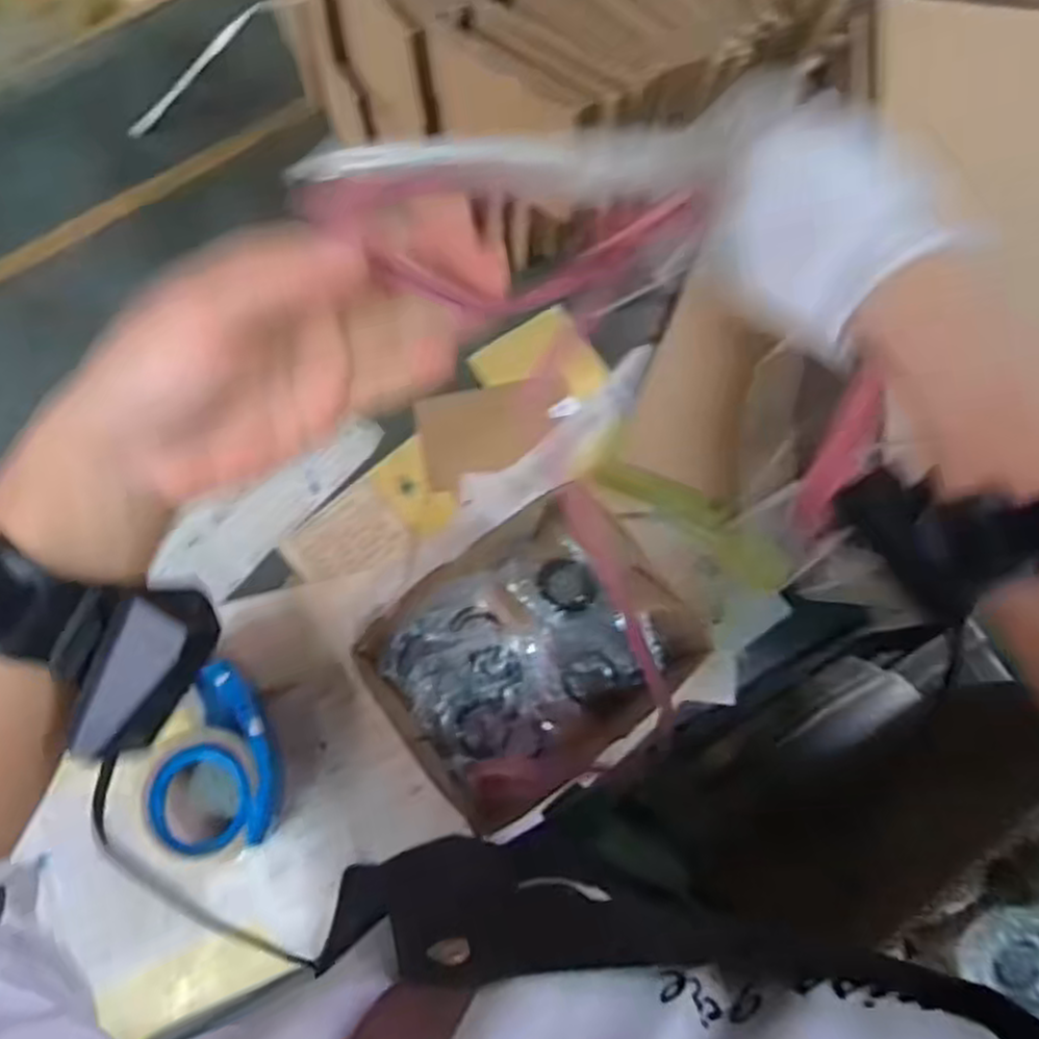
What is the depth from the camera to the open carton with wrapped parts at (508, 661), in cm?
58.0
